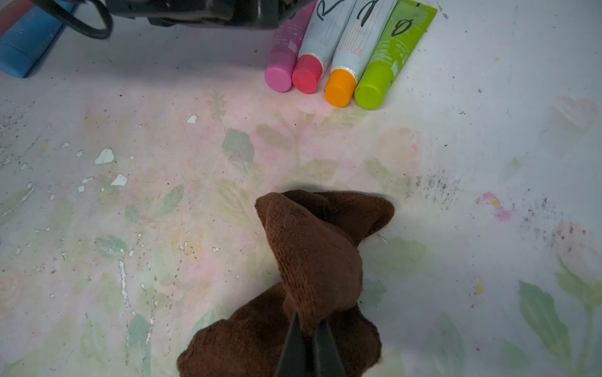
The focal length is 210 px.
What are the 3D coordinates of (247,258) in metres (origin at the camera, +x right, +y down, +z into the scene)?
(-0.049, 0.055, 0.191)

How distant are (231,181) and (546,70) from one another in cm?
34.3

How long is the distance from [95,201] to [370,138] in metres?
0.291

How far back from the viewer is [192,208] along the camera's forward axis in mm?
208

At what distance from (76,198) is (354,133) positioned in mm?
299

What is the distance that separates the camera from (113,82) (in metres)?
0.265

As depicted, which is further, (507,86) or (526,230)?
(507,86)

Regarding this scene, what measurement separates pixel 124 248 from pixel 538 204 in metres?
0.380

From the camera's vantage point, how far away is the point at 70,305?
192 millimetres

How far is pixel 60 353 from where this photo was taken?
18.2 cm

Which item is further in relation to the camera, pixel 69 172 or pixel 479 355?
pixel 69 172

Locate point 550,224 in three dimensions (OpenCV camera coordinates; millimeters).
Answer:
(212, 24, 180)

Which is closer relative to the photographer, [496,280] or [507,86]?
[496,280]

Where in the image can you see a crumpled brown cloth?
(313, 247)

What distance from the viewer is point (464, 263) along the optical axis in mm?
176

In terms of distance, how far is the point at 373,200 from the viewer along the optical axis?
186 mm

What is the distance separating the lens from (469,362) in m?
0.158

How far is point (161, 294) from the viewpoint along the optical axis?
188 mm
